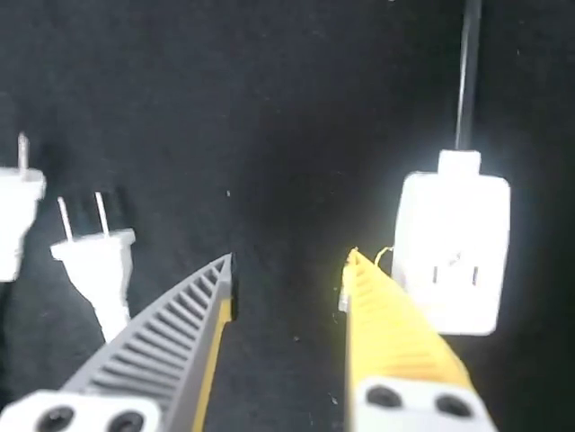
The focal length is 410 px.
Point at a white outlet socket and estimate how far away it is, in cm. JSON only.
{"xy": [453, 252], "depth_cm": 12.3}
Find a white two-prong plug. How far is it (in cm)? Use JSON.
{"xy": [94, 259], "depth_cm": 13.5}
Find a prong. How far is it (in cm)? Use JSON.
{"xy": [23, 154], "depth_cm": 13.5}
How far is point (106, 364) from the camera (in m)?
0.083
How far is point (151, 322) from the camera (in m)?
0.096
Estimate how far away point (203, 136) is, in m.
0.140
